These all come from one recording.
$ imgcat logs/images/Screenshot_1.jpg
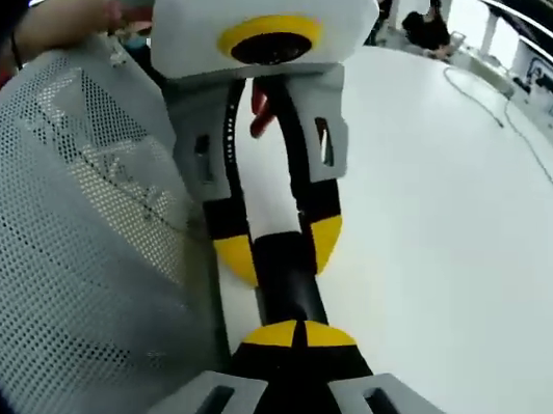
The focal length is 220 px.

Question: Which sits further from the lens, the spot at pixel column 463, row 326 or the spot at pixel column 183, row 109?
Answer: The spot at pixel column 463, row 326.

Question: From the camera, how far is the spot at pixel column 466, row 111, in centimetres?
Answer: 30.9 cm.

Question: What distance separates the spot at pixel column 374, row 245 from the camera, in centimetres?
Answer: 16.3 cm.

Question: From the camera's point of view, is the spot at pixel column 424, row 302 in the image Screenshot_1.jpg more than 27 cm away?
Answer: No.

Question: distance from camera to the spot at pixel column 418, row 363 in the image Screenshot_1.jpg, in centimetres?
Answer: 10.4 cm.

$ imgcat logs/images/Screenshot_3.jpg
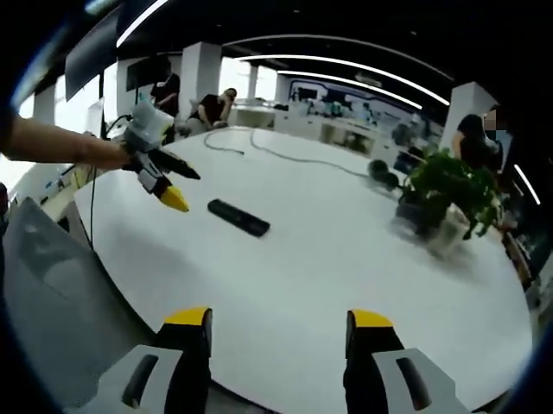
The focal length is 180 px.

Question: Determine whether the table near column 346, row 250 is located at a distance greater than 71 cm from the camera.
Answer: No.

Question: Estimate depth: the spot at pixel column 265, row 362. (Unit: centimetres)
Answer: 17.3 cm.

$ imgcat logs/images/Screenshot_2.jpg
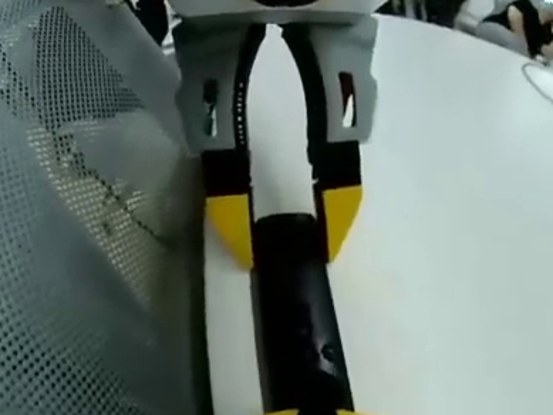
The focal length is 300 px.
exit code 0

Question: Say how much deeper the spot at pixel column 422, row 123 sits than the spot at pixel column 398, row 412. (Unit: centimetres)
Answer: 15.9 cm.

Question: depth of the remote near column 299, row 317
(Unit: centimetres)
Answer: 13.6 cm.

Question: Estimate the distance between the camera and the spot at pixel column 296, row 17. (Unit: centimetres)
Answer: 10.6 cm.

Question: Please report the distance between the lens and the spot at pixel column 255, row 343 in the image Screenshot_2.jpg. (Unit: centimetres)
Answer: 14.5 cm.

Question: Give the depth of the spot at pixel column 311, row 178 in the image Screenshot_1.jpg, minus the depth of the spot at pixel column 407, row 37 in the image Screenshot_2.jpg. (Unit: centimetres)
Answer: -36.8 cm.

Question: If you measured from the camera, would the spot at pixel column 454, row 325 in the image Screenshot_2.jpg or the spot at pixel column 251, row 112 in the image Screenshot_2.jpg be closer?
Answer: The spot at pixel column 454, row 325 in the image Screenshot_2.jpg.

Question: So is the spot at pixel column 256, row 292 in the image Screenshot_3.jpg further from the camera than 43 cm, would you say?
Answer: No.

